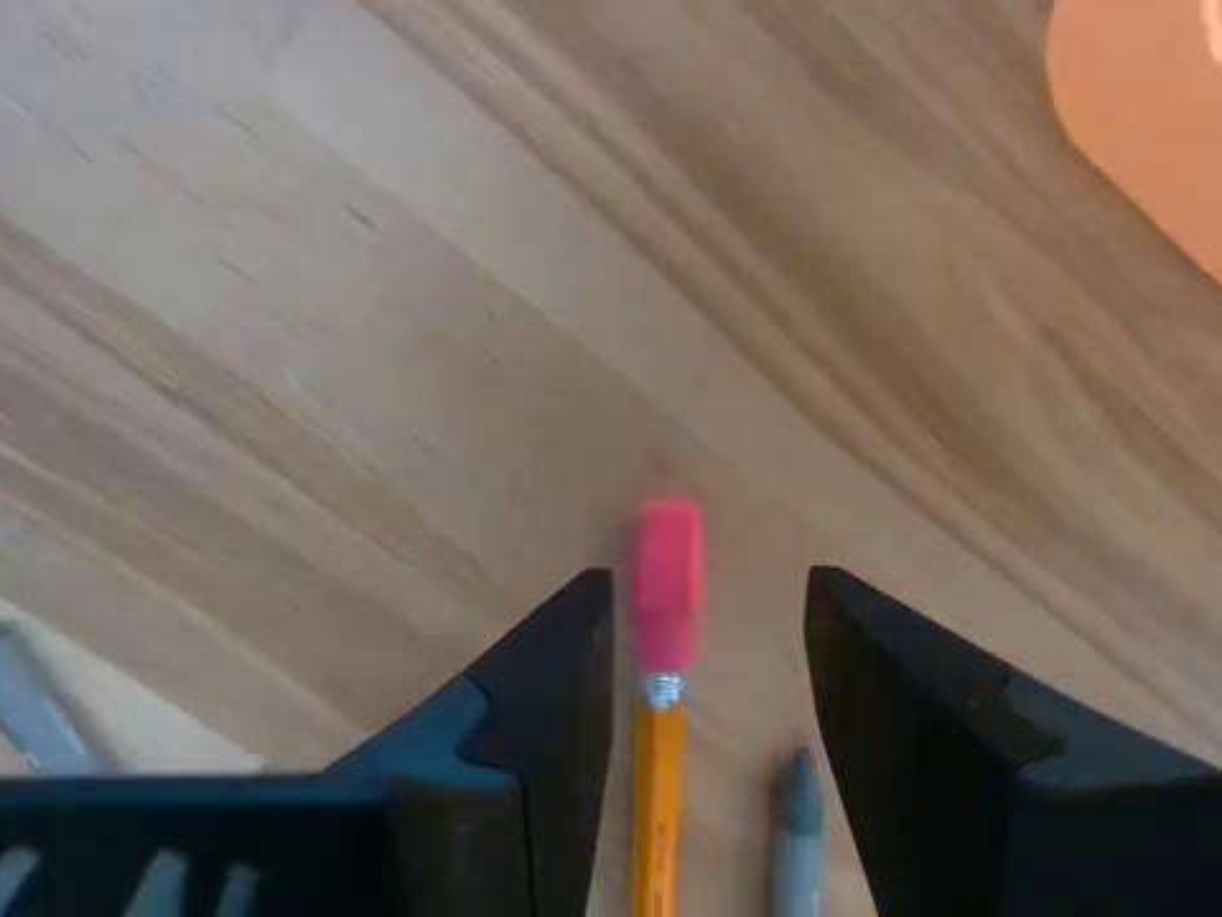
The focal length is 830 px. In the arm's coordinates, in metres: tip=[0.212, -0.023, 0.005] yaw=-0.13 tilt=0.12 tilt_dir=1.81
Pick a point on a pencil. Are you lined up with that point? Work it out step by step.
Pencil: pixel (660, 668)
Spot straight below the gripper: (715, 547)
Gap right in the image ≈ -0.009 m
Gap up in the image ≈ -0.019 m
Image right, in the arm's axes = (cos(yaw), sin(yaw)) = (cos(-0.13), sin(-0.13)) = (0.992, -0.130)
Image up, in the arm's axes = (-sin(yaw), cos(yaw)) = (0.130, 0.992)
Move = gap right × image right + gap up × image up = -0.009 × (0.992, -0.130) + (-0.019) × (0.130, 0.992) = (-0.011, -0.018) m
New position = tip + move = (0.212, -0.023) + (-0.011, -0.018) = (0.201, -0.041) m
Distance to move = √((-0.011)² + (-0.018)²) = 0.021 m
Lined up (within 0.02 m)? 0.021 ≥ 0.02, so no
